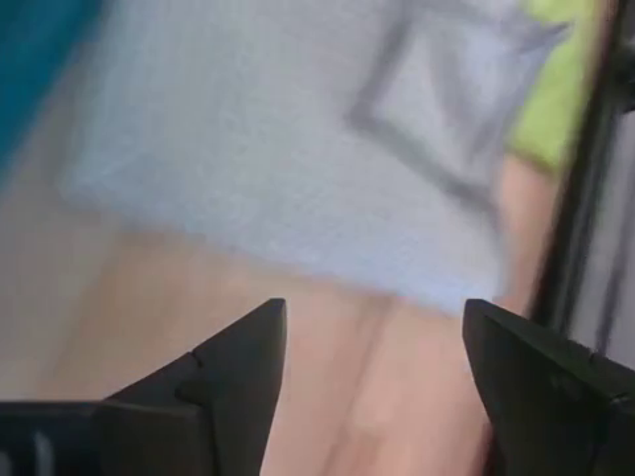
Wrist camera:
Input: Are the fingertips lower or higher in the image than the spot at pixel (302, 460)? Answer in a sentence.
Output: The fingertips are higher in the image.
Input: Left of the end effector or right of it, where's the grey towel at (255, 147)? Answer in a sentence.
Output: Relative to the gripper, the grey towel at (255, 147) is on the left.
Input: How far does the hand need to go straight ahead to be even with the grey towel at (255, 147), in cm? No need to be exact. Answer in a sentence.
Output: The axial distance from the jaws to the grey towel at (255, 147) is 8 centimeters.
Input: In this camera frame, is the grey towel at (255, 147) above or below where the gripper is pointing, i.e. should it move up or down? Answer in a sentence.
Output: In the wrist camera image, pointing straight at the grey towel at (255, 147) requires the gripper to move up.
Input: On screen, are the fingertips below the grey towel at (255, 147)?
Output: Yes.
